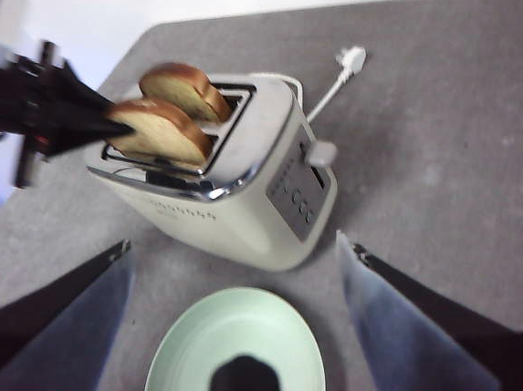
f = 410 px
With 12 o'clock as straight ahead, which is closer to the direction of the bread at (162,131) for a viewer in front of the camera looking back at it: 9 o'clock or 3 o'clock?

3 o'clock

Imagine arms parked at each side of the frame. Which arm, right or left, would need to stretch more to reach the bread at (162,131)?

right

